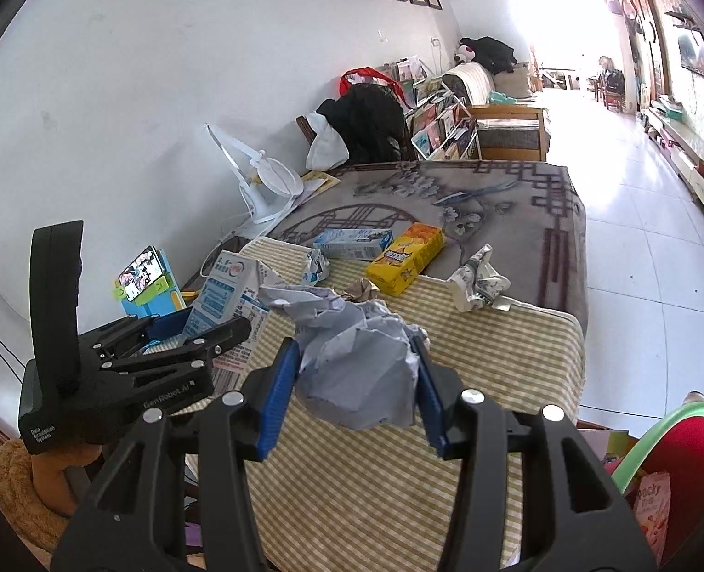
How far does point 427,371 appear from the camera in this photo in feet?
0.298

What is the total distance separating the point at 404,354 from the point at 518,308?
0.987 feet

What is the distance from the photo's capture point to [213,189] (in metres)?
0.759

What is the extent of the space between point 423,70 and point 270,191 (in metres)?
1.511

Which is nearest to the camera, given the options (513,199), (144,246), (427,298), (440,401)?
(440,401)

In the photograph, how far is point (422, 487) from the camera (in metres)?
0.223

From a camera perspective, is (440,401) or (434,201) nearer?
(440,401)

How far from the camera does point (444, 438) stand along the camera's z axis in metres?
0.066

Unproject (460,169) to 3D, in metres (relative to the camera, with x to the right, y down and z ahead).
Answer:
(0.275, -0.292, 0.634)

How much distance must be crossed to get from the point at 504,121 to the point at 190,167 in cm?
200.1

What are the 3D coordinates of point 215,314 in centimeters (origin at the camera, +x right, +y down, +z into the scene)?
(-10.0, 2.2, 19.0)

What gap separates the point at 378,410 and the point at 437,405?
2.8 centimetres

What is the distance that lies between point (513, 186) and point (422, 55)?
1.907 m

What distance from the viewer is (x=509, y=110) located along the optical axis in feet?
4.782

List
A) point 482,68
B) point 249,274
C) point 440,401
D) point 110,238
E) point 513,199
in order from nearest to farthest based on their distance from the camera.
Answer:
point 440,401, point 249,274, point 513,199, point 110,238, point 482,68

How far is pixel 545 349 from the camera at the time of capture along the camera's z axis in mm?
270

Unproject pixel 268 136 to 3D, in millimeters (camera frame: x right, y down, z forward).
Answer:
(-295, -523, 864)

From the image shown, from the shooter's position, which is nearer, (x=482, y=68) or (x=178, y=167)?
(x=178, y=167)

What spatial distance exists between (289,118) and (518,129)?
61.53 inches

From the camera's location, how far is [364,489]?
0.241m

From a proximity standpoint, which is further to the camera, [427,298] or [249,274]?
[427,298]

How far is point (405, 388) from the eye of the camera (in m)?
0.094

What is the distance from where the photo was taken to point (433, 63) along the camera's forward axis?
1728 millimetres
